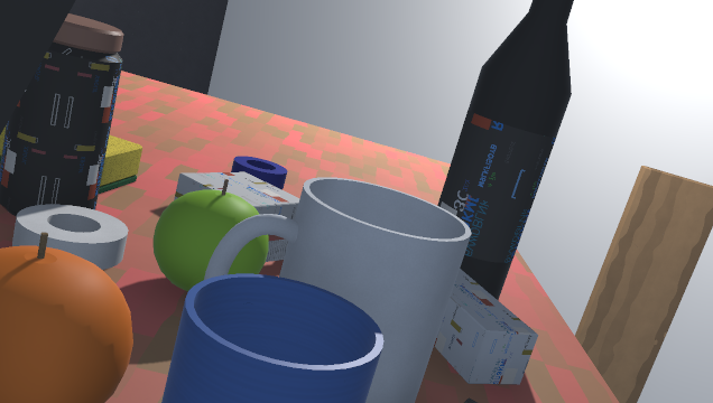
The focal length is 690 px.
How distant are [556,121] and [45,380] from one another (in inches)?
16.34

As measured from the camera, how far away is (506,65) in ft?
1.754

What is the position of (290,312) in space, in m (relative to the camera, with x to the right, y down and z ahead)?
(-0.028, 0.048, 0.298)

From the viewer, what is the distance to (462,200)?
21.98 inches

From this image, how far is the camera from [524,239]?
111.73 inches

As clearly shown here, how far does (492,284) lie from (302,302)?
0.310m

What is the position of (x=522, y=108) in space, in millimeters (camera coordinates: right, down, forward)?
(128, -72, 530)

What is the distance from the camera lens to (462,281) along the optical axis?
50.0 centimetres

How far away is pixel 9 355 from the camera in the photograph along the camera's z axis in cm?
24.9

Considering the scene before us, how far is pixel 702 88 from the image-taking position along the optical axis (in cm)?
234.1

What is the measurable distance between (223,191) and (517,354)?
214 mm

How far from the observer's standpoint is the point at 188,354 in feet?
0.786

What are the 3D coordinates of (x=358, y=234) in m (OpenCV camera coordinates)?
(0.001, 0.015, 0.309)

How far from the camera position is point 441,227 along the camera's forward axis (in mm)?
374

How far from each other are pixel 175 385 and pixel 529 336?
259 millimetres

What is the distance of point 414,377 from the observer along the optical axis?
34.2cm

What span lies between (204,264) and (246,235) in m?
0.105
